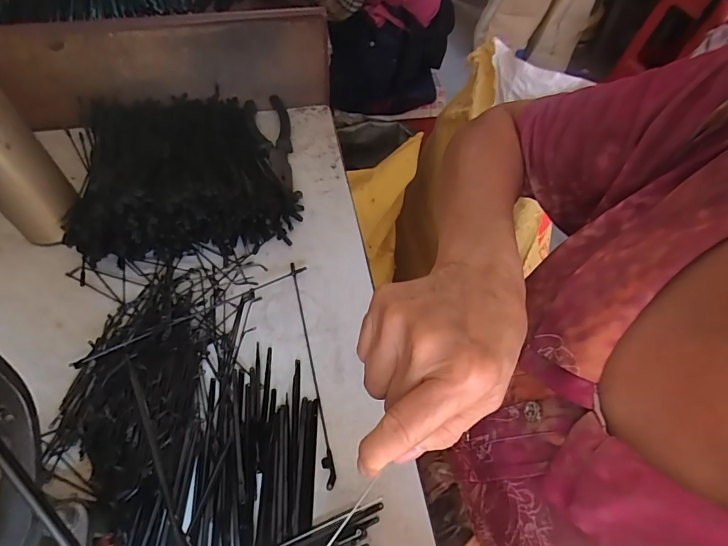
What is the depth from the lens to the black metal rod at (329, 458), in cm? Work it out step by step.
Edge pixels: (297, 269), (330, 490)
Actual size across the line of sight ≈ 19.3 cm
Size in the image = √((330 − 297)² + (490 − 269)²) = 223 px
Focal length ≈ 420 px
Distance from the camera = focal length × actual size / size in the image = 420 × 19.3 / 223 = 36.3 cm
